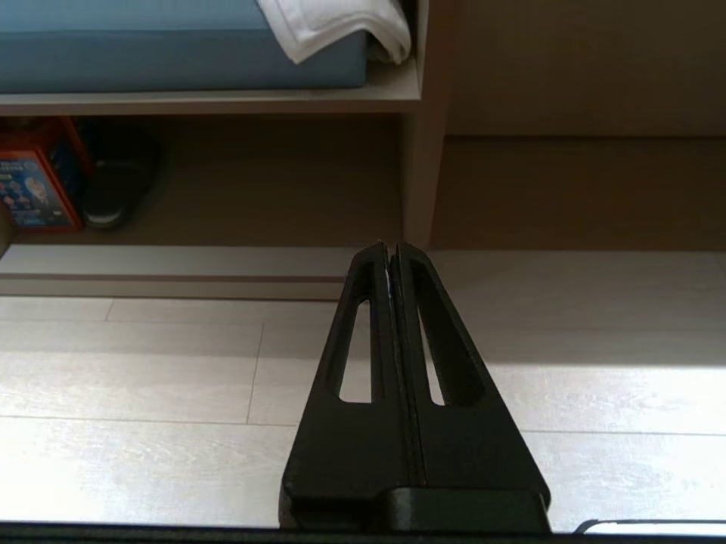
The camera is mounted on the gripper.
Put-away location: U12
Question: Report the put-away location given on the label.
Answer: The put-away location is U12.

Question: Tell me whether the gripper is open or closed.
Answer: Closed

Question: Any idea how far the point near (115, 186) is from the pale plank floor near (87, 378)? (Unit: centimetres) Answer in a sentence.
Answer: As the crow flies, the point near (115, 186) to the pale plank floor near (87, 378) is 37.6 cm.

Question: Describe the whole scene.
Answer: A black gripper reaches in from the bottom of the view over a pale plank floor. Ahead is a wooden shelf unit with a blue padded item and a white cloth on its upper level. The shadowy lower level holds a red-orange box and a dark object at the left.

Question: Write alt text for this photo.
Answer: A black gripper points toward a low shelf holding a white cloth, a blue padded item and a red-orange box above a pale plank floor.

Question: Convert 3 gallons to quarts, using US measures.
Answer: 12 quarts

